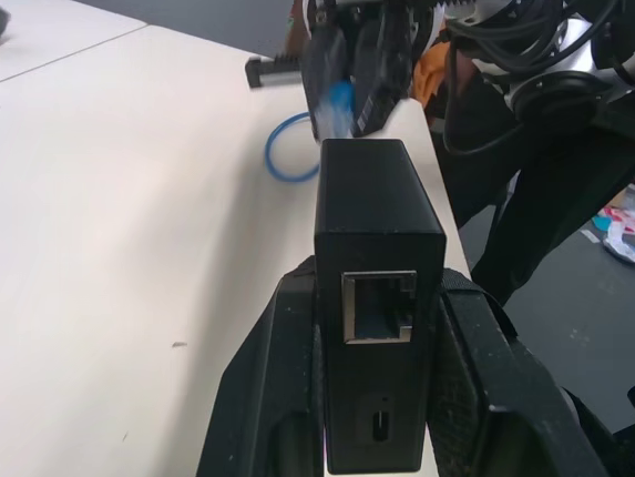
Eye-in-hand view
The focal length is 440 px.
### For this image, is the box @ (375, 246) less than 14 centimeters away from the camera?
Yes

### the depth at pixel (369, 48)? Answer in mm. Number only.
156

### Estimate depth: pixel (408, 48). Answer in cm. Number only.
15.6

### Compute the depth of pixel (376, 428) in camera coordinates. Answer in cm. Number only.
8.2

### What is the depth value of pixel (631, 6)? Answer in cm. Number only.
28.4

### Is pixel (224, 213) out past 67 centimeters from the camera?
No

